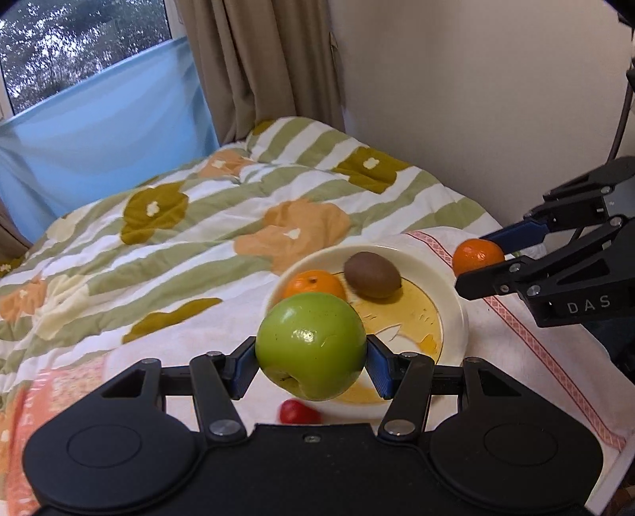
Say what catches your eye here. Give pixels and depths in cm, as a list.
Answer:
- cream plate (453, 305): 27.3 cm
- orange (478, 256): 16.2 cm
- green apple (310, 346): 12.1 cm

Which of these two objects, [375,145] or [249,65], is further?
[375,145]

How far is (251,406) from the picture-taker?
25.3 cm

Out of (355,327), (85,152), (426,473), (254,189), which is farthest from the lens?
(85,152)

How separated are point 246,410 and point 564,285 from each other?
26.0 cm

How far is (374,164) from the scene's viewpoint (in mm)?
853

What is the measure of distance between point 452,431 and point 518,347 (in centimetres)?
27.9

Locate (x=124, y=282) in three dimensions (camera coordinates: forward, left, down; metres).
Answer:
(0.652, 0.481, 0.018)

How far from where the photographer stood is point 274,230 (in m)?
0.73

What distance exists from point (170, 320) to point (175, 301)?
0.166 ft

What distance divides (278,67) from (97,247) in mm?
969

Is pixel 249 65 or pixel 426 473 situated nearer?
pixel 426 473

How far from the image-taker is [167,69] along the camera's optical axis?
966 millimetres

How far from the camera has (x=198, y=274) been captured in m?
0.63

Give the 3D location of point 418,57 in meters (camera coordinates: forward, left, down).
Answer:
(0.759, -0.365, -0.748)

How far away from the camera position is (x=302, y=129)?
993 millimetres

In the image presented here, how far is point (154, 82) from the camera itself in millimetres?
975

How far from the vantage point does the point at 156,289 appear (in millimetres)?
628
